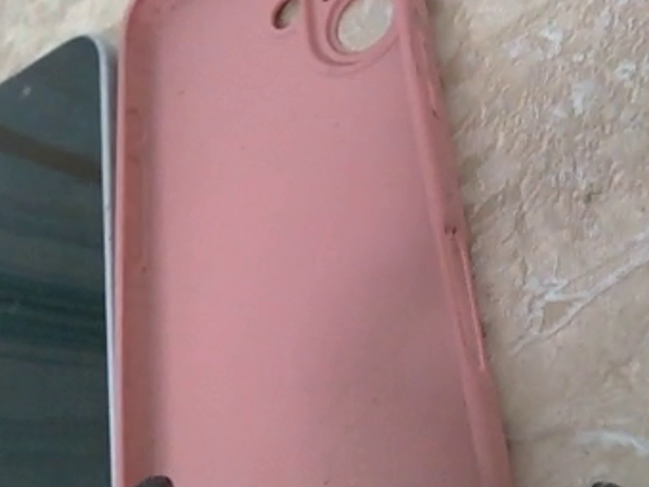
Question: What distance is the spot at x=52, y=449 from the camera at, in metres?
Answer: Approximately 0.157 metres.

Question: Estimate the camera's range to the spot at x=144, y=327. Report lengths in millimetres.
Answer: Approximately 157 millimetres.

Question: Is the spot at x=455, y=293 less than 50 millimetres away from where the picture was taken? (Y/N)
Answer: N.

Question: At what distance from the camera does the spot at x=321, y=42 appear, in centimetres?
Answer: Approximately 15.7 centimetres.

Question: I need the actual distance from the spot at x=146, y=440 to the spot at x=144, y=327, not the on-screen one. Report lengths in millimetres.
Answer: Approximately 23 millimetres.

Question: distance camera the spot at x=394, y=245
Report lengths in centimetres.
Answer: Approximately 13.3 centimetres.

